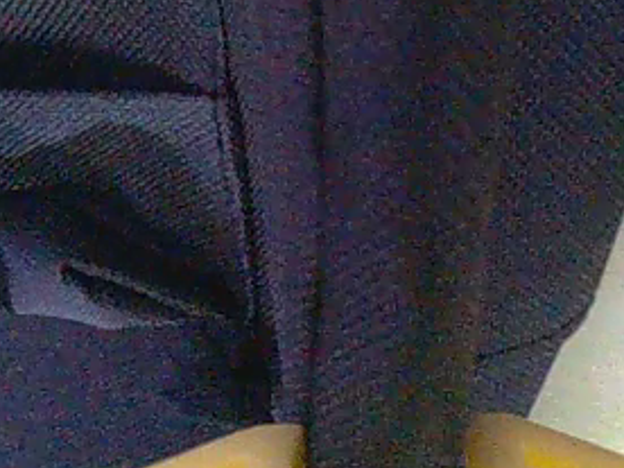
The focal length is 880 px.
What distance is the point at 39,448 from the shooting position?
0.592 ft

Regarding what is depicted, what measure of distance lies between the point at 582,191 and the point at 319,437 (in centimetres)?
5.1

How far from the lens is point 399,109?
3.19 inches

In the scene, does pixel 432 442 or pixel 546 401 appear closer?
pixel 432 442

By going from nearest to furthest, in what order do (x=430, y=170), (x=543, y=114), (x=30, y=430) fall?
(x=430, y=170), (x=543, y=114), (x=30, y=430)

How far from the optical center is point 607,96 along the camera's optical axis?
10.8 cm

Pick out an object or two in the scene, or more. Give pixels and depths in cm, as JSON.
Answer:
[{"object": "black bag fabric", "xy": [387, 136], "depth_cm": 8.1}]

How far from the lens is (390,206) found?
0.270 feet

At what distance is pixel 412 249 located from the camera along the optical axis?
8.2 cm

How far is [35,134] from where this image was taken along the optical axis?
133 mm

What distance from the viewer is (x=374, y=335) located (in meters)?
0.08

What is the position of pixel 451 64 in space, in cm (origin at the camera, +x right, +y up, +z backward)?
(1.3, 1.6, -8.1)

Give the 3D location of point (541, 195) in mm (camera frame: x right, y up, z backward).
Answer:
(30, 5, -113)

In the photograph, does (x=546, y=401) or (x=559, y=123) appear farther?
(x=546, y=401)

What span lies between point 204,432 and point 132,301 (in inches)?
1.07

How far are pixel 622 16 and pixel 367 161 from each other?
0.04 m

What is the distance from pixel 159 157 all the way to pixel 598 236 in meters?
0.06

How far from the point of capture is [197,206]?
0.13 metres
